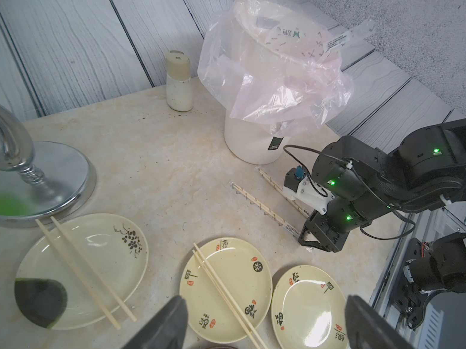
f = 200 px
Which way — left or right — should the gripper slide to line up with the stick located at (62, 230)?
left
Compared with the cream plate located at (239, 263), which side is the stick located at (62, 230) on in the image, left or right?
left
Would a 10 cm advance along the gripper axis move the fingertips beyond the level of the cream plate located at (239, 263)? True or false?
false
